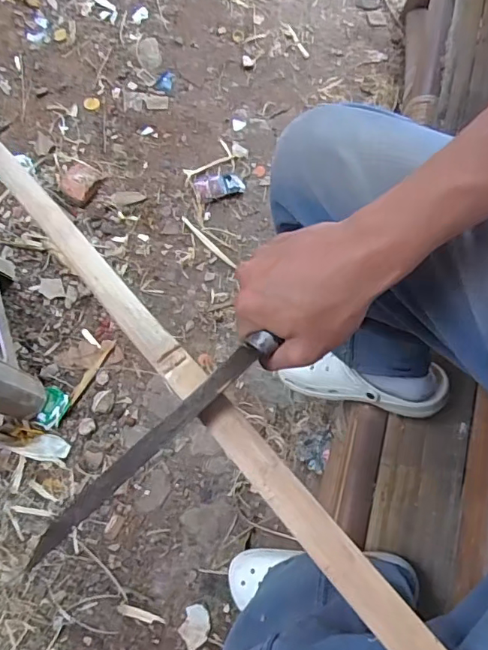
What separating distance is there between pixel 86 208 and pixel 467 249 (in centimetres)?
97.0

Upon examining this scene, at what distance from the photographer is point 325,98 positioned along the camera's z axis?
1248 mm

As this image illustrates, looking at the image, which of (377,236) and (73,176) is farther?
(73,176)

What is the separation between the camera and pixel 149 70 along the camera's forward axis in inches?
49.98

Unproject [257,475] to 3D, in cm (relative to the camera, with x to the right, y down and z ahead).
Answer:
(0.9, 9.5, 32.6)

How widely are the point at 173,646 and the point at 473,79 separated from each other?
120.4cm

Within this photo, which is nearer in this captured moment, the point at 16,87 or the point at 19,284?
the point at 19,284

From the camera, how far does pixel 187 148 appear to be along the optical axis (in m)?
1.22

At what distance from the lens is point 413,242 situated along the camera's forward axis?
0.30 metres

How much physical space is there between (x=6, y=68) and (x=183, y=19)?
17.97 inches

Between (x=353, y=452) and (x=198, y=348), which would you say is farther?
(x=198, y=348)

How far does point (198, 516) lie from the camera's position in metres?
1.00

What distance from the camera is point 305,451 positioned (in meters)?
1.02

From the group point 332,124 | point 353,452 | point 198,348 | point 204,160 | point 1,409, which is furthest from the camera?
point 204,160

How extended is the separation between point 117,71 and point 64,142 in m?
0.23

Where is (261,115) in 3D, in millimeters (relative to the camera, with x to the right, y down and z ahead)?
(43, -506, 1242)

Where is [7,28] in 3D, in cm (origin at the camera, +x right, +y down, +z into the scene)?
(-58.9, -73.8, 128.0)

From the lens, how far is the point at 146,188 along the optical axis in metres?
1.19

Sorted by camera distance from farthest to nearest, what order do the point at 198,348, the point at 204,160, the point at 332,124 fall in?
the point at 204,160 > the point at 198,348 > the point at 332,124

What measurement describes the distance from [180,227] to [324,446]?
571mm

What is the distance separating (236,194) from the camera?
117.7cm

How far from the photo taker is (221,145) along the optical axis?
1.22 meters

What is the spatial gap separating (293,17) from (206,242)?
0.65 m
